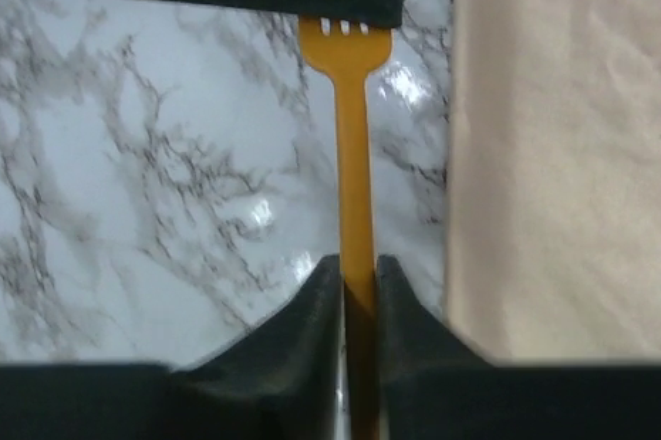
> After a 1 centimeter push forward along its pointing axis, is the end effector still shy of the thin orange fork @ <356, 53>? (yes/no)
Yes.
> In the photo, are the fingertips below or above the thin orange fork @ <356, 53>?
Below.
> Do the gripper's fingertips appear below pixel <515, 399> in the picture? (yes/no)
No.
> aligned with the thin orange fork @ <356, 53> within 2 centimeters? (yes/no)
No.
